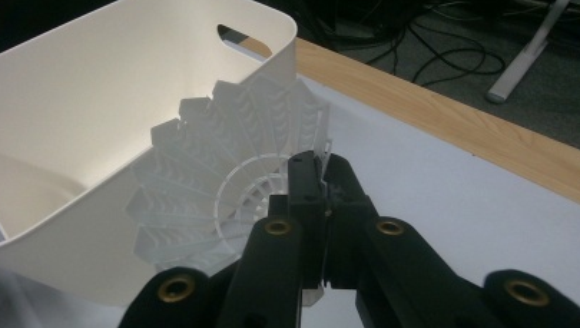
Identify whichever of the spot at (450, 108) and the spot at (141, 45) lies farther from the camera. Use a full sentence.
Between the spot at (450, 108) and the spot at (141, 45), the one lying at greater depth is the spot at (450, 108).
camera to the spot at (447, 281) distance pls
Use a full sentence.
Measured from the camera, the spot at (447, 281) is 5.6 centimeters away.
What's the extra depth of the spot at (380, 45) beyond the spot at (297, 189)? Use a full sentence.
The difference in camera distance, the spot at (380, 45) minus the spot at (297, 189), is 146.8 centimeters.
